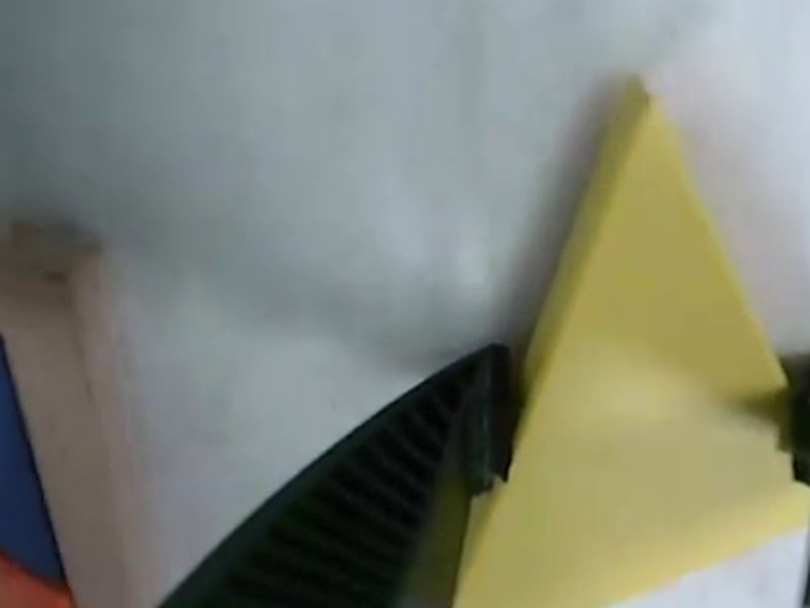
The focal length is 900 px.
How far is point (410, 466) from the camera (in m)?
0.10
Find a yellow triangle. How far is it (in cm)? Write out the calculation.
Pixel: (654, 470)
Endpoints: (525, 370), (785, 453)
Span in the image = √((785 − 525)² + (453 − 370)²) = 273 px
Physical span ≈ 3.5 cm
Depth = focal length × physical span ÷ span in the image = 900 × 3.5 ÷ 273 = 11.5 cm
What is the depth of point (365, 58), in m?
0.09
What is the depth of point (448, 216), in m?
0.10
